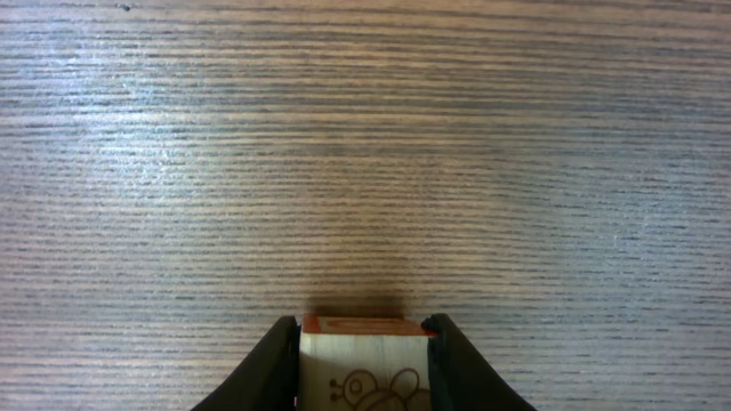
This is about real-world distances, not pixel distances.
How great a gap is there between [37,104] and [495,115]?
0.122 m

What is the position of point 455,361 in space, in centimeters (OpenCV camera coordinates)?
(1.7, 2.9, 7.0)

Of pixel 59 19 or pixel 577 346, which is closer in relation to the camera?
pixel 59 19

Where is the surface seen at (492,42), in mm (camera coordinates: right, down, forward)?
(34, -44, 99)

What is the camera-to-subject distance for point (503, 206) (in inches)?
4.16

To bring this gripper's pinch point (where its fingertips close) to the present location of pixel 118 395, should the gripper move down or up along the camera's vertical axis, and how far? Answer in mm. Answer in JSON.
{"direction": "down", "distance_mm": 23}

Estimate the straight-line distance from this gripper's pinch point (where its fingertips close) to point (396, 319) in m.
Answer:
0.016

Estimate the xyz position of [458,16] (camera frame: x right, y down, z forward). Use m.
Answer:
(0.024, -0.050, 0.097)

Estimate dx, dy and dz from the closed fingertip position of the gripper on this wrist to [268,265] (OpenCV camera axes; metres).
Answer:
(-0.027, -0.017, 0.010)

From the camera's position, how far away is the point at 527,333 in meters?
0.112

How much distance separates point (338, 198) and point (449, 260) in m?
0.037

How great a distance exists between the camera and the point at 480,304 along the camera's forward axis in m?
0.110

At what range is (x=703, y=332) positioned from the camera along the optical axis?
0.114m

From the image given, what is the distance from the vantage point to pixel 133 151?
0.099m

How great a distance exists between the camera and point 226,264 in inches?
4.12

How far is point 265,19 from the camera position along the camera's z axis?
9.5 centimetres

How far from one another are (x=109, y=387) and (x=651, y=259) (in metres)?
0.166

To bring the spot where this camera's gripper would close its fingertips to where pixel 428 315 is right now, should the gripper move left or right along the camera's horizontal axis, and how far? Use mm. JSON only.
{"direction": "right", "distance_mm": 19}

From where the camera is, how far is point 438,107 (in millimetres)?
101

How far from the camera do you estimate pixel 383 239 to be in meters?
0.105

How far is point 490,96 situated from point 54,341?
14.2cm

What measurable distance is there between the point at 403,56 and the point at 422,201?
3.9 centimetres

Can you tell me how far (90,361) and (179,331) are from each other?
0.091 ft
